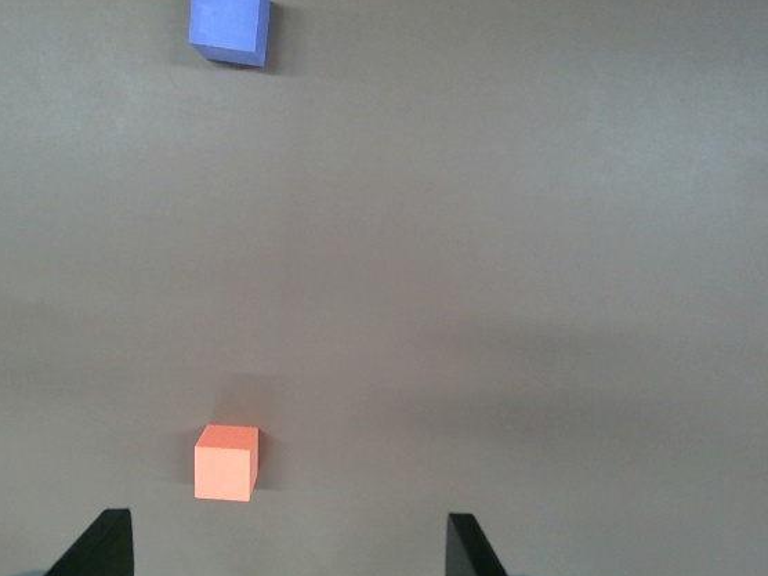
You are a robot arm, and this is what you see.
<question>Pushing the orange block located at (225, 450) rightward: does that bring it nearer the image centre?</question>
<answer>Yes.</answer>
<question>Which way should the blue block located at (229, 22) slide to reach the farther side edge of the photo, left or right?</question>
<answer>Right.</answer>
